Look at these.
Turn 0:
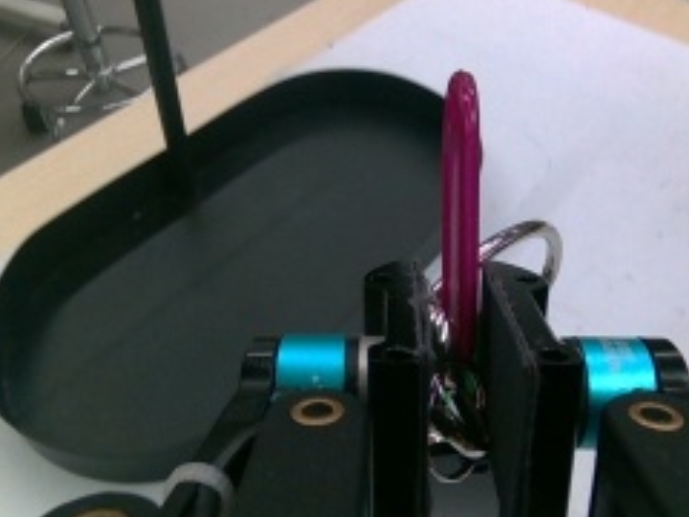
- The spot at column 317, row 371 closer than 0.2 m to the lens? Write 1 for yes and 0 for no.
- 1
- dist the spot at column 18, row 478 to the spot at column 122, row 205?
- 0.15 m
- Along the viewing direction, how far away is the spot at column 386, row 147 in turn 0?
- 0.41 m
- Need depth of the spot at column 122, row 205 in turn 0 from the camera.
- 0.35 m
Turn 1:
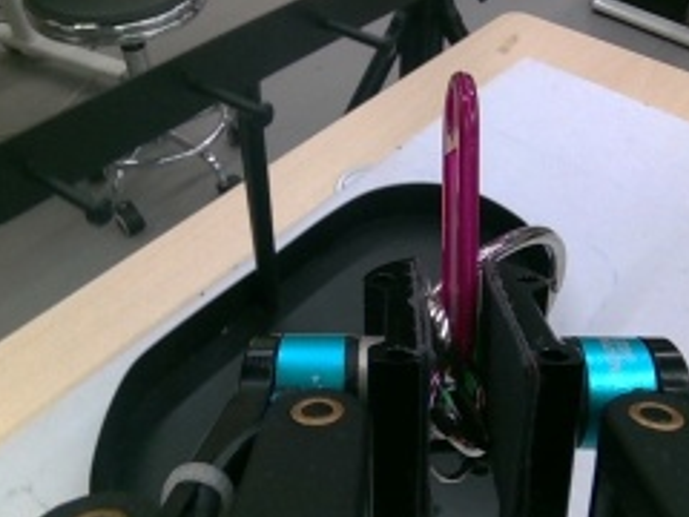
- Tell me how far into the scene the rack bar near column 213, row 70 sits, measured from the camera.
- 0.24 m
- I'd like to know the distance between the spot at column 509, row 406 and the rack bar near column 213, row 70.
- 0.20 m
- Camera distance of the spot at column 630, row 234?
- 0.43 m
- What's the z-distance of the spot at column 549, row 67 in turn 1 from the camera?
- 0.59 m
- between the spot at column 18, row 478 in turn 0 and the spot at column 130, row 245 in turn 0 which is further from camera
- the spot at column 130, row 245 in turn 0
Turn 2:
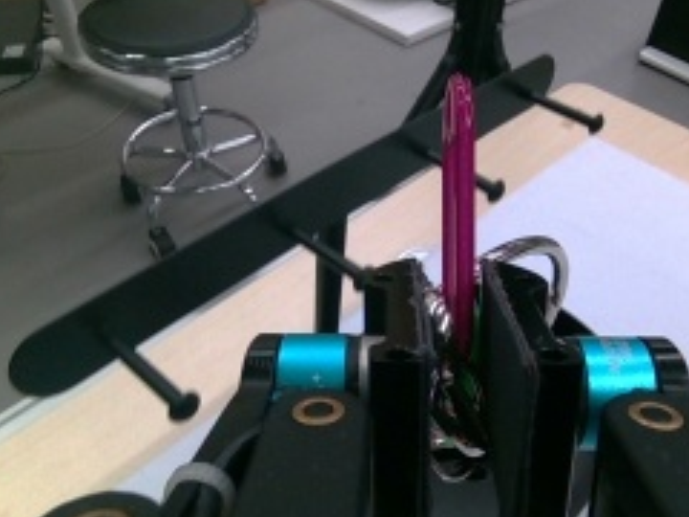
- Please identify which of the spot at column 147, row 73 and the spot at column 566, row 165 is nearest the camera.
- the spot at column 566, row 165
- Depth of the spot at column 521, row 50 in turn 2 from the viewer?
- 2.09 m
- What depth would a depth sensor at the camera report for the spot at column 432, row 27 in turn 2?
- 2.09 m
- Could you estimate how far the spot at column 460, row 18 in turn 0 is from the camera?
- 0.52 m
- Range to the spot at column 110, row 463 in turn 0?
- 0.25 m
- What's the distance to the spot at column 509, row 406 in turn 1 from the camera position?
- 0.09 m
